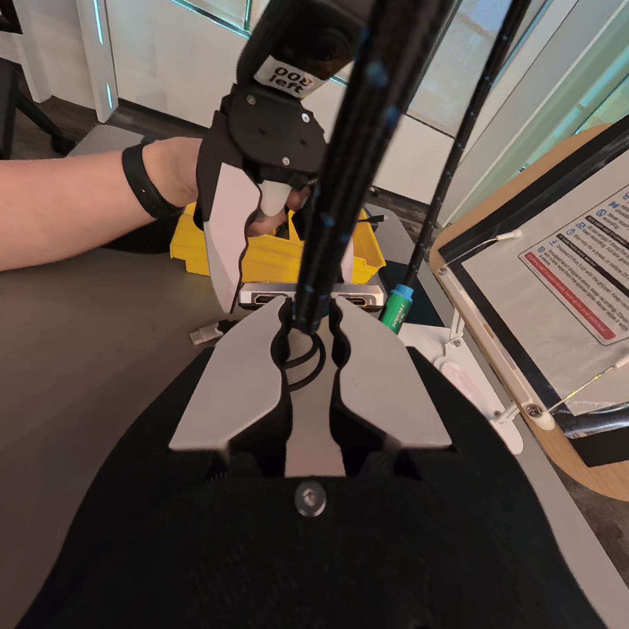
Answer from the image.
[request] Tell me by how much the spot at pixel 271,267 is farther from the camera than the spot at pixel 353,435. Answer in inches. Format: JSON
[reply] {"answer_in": 12.3}
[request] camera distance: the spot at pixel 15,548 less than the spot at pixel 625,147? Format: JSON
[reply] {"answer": true}
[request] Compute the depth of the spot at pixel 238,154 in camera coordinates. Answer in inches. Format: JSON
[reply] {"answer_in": 6.7}
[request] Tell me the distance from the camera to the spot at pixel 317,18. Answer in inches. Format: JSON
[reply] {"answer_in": 4.6}
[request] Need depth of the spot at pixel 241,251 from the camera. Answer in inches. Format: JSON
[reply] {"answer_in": 6.5}
